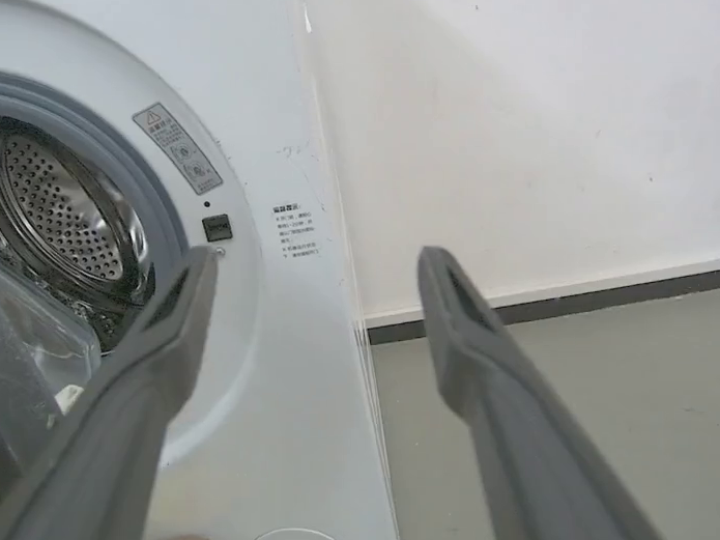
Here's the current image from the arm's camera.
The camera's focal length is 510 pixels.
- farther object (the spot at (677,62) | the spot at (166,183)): the spot at (677,62)
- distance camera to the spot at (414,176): 0.928m
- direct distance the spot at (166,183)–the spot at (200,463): 0.285m
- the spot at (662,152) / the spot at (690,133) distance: 0.055m
